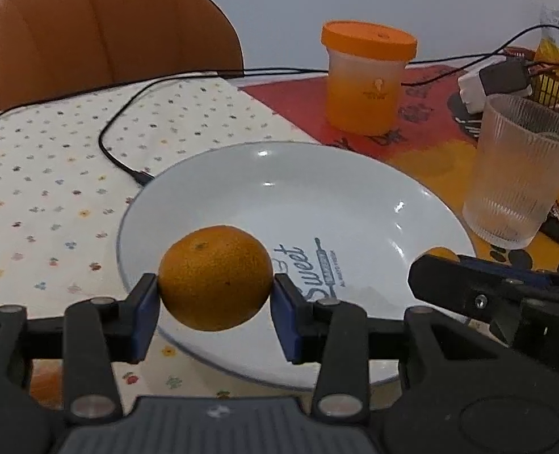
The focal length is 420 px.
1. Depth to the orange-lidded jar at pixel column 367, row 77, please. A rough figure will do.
15 inches
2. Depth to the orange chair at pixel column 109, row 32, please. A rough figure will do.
23 inches
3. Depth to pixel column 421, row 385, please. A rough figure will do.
3 inches
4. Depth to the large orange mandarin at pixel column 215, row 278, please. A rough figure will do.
5 inches
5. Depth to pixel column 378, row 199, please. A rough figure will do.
12 inches
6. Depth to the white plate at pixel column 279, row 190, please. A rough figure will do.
12 inches
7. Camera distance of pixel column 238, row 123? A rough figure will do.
17 inches
